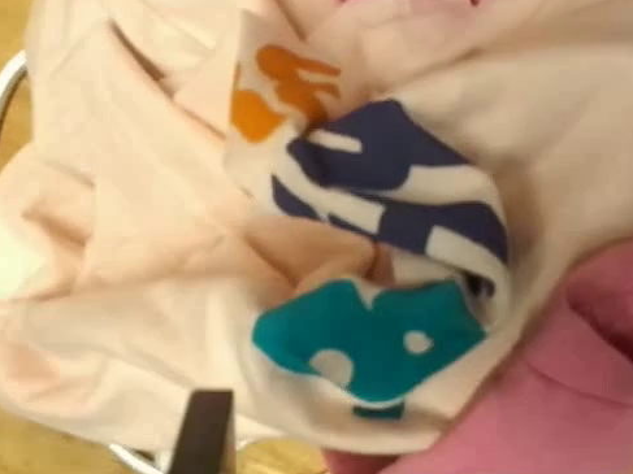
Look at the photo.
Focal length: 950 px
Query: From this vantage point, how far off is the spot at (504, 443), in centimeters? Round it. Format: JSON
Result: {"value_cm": 19}
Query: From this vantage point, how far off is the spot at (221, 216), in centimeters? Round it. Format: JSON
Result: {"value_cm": 25}
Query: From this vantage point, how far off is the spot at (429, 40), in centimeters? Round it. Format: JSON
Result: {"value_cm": 23}
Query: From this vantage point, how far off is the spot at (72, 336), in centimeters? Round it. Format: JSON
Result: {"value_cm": 26}
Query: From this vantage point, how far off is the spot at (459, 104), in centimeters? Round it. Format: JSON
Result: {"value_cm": 18}
